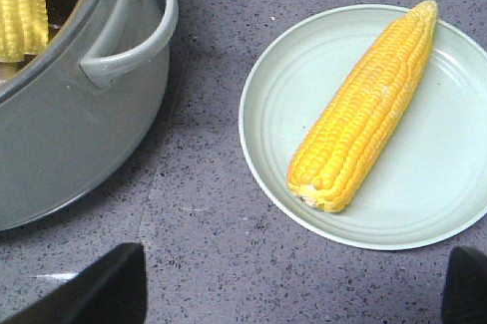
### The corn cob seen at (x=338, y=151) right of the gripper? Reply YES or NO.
YES

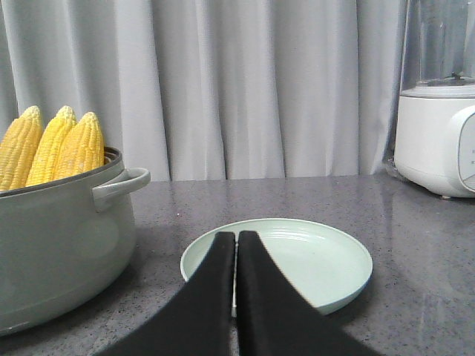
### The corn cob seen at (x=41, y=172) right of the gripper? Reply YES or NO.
NO

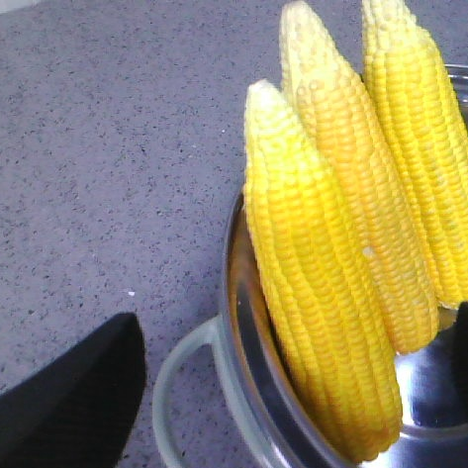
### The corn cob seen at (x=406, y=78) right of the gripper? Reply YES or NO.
YES

